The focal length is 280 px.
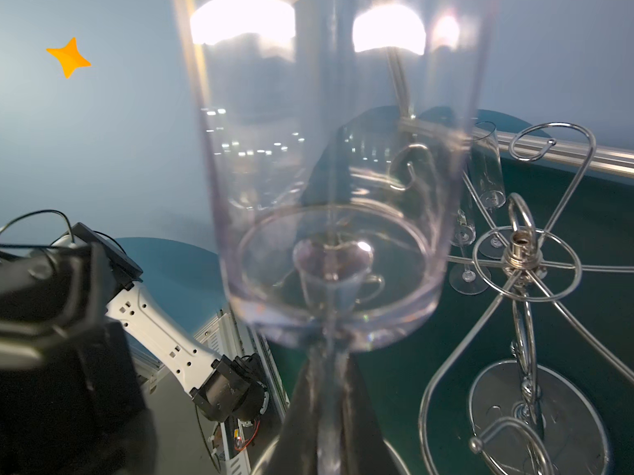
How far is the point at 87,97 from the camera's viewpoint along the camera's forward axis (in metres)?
0.52

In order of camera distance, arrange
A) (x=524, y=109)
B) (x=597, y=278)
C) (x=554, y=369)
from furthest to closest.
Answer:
(x=524, y=109) > (x=597, y=278) > (x=554, y=369)

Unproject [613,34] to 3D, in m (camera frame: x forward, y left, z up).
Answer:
(0.376, -0.441, 0.281)

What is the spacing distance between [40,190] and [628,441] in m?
0.97

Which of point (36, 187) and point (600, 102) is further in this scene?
point (36, 187)

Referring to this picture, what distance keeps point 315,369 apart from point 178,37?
0.67 meters

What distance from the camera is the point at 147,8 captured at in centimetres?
49.6

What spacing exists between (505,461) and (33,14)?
93.0 cm

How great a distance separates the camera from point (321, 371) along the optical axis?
0.09 meters

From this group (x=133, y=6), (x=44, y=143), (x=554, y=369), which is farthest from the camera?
(x=44, y=143)

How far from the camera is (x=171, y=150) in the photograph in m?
0.61

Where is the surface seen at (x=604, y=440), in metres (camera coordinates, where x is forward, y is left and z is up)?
(0.321, -0.320, -0.211)

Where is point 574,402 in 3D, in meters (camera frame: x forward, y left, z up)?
(0.351, -0.316, -0.189)

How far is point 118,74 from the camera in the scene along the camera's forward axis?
1.704 feet

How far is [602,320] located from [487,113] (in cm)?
46.1

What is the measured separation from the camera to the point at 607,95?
0.43 m

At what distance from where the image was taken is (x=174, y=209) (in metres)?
0.67

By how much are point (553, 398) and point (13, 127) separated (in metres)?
0.93

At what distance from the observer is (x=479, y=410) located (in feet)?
1.28

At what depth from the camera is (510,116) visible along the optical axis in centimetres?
59.7

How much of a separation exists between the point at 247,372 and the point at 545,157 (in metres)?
0.69

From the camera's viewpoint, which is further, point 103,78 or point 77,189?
point 77,189

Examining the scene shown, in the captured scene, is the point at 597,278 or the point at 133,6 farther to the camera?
the point at 133,6
